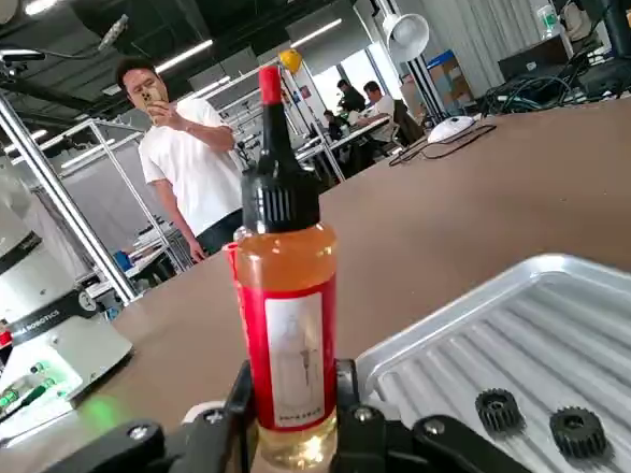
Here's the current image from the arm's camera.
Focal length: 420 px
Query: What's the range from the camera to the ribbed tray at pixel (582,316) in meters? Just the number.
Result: 0.266
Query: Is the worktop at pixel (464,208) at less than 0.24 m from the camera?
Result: No.
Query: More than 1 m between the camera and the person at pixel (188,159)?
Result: Yes.
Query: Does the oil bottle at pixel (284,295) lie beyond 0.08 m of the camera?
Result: Yes.
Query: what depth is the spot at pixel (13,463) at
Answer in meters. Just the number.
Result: 0.549
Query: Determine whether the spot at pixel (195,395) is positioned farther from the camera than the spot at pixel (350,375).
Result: Yes.
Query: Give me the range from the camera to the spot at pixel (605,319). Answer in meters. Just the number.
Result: 0.253
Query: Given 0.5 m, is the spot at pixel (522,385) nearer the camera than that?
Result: Yes.
